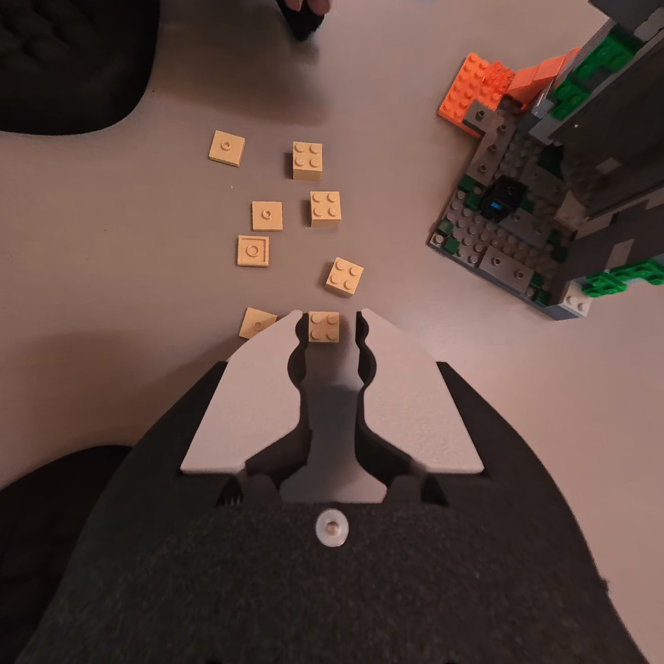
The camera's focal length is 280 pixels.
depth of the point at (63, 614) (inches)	1.7
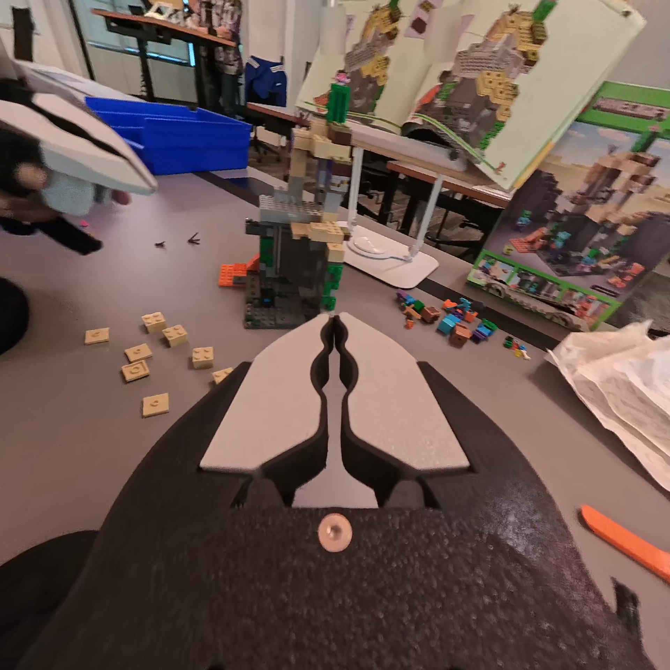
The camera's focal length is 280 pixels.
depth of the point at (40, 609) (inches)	4.6
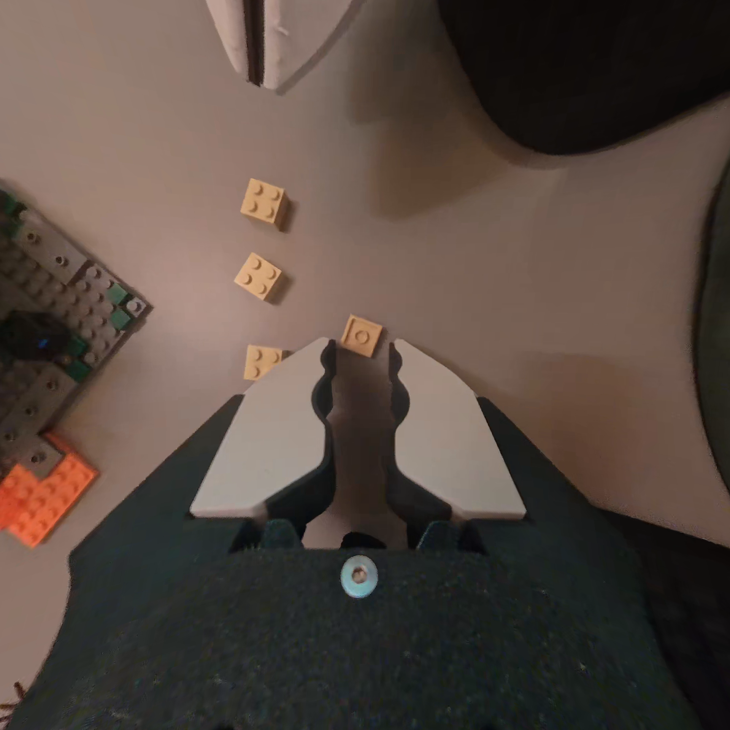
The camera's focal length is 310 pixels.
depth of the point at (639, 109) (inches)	5.1
